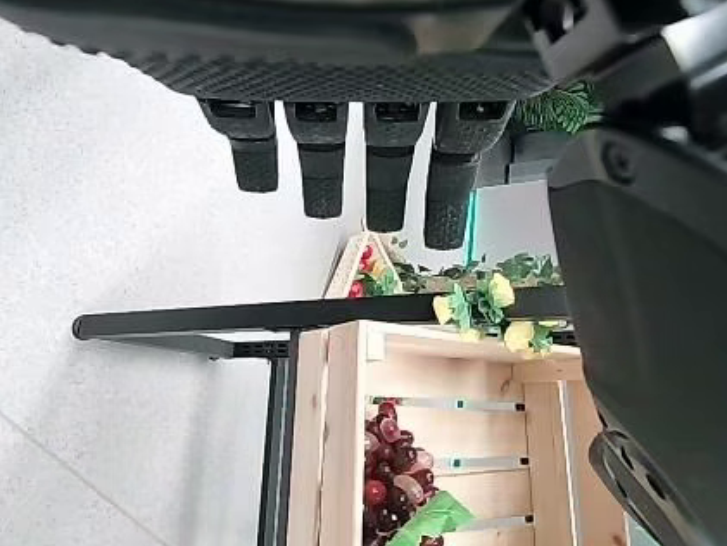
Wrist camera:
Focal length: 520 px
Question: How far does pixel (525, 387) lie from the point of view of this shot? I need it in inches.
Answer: 25.5 in

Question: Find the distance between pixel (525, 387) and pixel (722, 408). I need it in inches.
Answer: 24.2 in

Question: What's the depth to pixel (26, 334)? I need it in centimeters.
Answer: 57.5 cm

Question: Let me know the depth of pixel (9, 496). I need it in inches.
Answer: 21.3 in

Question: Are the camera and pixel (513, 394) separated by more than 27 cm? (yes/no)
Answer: yes

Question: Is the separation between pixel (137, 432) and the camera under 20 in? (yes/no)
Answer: no

